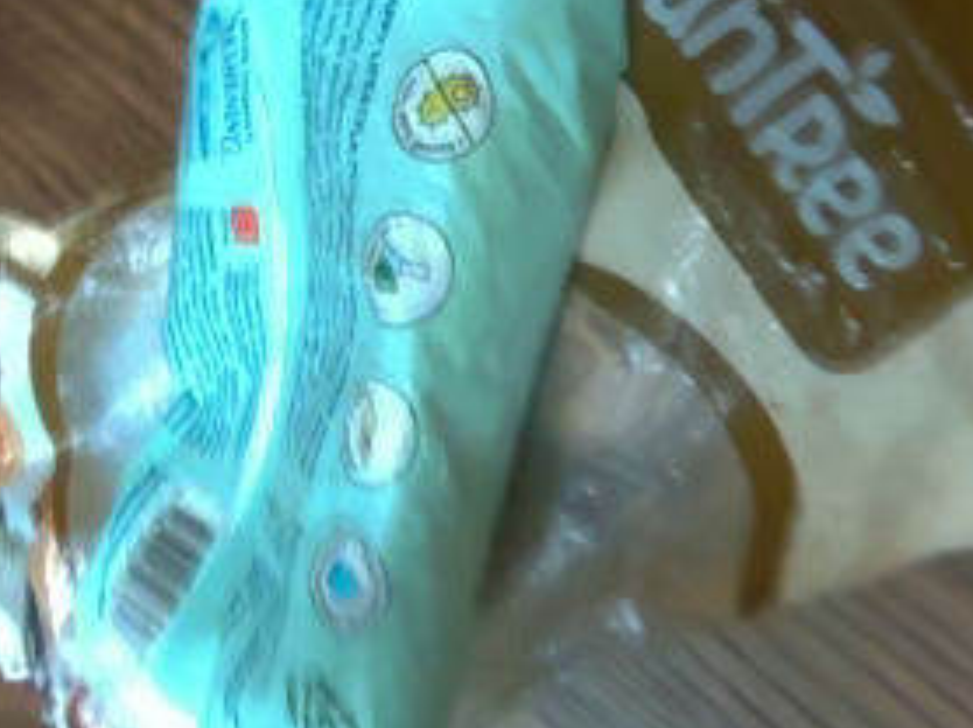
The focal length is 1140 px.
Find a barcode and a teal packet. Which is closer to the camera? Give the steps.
Barcode: pixel (180, 537), depth ≈ 17.6 cm
Teal packet: pixel (404, 40), depth ≈ 13.4 cm
Comparison: 13.4 < 17.6
Closer: teal packet
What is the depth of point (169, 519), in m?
0.178
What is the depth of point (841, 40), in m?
0.131
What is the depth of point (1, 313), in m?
0.198
